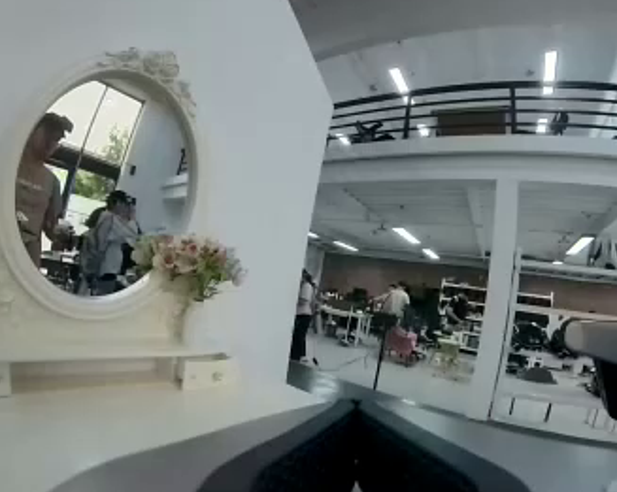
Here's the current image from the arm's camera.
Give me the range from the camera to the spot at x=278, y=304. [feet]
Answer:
4.0
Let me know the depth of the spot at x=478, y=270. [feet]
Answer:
15.2
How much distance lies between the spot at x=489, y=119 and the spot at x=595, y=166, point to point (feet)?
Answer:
4.3
